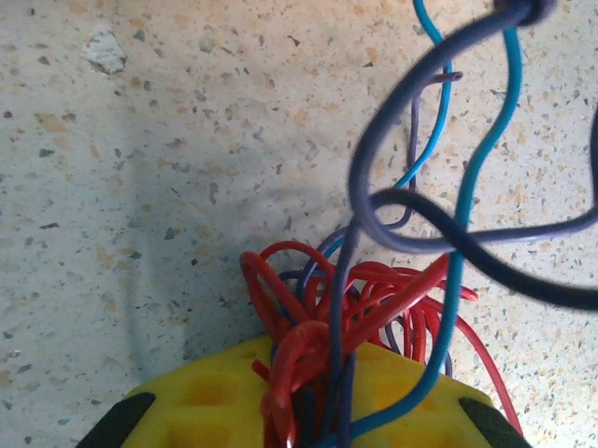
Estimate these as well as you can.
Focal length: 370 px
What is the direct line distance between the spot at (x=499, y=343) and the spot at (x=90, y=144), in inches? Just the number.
5.4

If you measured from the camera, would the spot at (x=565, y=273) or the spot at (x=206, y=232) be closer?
spot at (x=206, y=232)

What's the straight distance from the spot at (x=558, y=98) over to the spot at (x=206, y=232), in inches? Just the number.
5.0

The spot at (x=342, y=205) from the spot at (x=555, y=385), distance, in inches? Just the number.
4.5

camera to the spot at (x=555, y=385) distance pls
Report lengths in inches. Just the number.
5.4

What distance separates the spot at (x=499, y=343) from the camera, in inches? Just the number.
4.9

